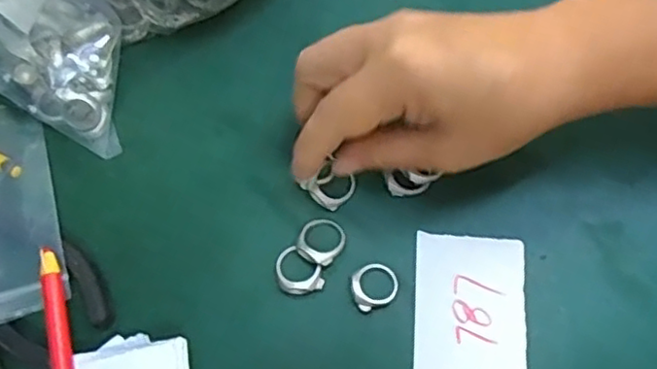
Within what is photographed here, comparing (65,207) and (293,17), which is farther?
(293,17)

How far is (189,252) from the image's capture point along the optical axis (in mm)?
302

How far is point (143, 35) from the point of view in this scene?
13.81 inches

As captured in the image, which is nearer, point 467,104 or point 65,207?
point 467,104

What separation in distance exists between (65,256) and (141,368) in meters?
0.066

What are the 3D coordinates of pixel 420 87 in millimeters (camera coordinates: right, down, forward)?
(35, -37, 241)

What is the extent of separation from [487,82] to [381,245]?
0.098m

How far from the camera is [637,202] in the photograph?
0.303m

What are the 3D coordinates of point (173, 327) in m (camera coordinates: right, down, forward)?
(-0.072, 0.067, 0.291)

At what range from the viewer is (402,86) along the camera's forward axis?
243mm

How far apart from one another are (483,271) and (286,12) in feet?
0.583

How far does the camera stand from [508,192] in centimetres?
31.2

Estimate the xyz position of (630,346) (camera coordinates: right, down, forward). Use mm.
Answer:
(137, 73, 283)

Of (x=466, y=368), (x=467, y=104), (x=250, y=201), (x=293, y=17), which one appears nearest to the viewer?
(x=467, y=104)

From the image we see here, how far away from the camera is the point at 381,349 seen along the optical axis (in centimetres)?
28.6

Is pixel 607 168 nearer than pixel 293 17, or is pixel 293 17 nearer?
pixel 607 168

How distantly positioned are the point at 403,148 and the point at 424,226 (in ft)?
0.180

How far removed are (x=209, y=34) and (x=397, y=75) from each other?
5.93 inches

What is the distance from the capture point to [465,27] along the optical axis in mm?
258

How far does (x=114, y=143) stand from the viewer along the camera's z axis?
1.091 ft

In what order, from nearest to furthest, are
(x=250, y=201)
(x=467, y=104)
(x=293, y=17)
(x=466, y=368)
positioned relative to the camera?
(x=467, y=104) → (x=466, y=368) → (x=250, y=201) → (x=293, y=17)

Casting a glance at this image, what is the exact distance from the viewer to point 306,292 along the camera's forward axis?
294 millimetres

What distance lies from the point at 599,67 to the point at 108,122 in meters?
0.241
